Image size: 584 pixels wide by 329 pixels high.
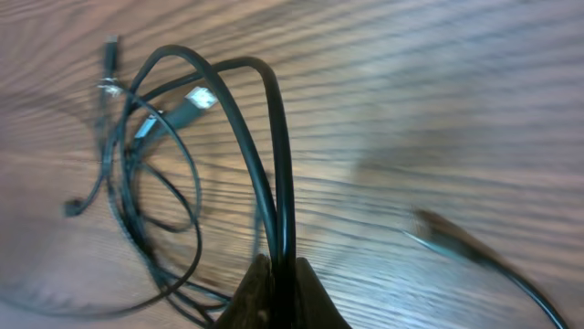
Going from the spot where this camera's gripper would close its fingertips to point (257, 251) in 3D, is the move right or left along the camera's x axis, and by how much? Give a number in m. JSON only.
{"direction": "left", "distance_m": 0.022}

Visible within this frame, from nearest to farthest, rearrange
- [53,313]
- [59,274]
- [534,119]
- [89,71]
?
[534,119] → [89,71] → [59,274] → [53,313]

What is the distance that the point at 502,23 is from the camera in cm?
13.4

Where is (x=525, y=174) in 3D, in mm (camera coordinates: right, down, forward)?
(113, 5, 141)

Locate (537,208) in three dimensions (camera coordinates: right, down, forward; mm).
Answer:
(120, 22, 141)

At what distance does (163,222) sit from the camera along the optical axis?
0.803ft

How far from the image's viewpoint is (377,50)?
15.6cm

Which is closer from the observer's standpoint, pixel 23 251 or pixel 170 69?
pixel 170 69

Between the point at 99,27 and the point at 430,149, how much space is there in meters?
0.26

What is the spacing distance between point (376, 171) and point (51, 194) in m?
0.33

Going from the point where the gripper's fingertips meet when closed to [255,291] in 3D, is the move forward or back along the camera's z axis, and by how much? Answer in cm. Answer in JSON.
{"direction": "back", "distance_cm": 2.5}

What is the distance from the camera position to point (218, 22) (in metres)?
0.19

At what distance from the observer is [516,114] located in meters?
0.14

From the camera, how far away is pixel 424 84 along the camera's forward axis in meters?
0.15

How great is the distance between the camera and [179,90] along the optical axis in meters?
0.21

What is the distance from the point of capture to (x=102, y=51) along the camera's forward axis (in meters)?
0.24

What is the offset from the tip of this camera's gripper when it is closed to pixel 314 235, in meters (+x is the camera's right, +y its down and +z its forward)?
(0.016, 0.012, 0.097)

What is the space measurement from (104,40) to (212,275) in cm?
20.5

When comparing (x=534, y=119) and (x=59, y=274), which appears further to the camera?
(x=59, y=274)

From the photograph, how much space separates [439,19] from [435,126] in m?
0.05

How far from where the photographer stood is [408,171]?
16.2cm

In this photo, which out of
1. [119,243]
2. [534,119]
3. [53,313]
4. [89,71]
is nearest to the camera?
[534,119]

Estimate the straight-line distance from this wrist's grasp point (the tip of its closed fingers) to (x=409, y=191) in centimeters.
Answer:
9.8

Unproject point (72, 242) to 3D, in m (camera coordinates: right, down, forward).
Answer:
(-0.225, 0.082, 0.304)

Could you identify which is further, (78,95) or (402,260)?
(78,95)

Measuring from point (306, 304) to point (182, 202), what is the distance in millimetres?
187

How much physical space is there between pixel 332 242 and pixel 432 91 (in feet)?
0.34
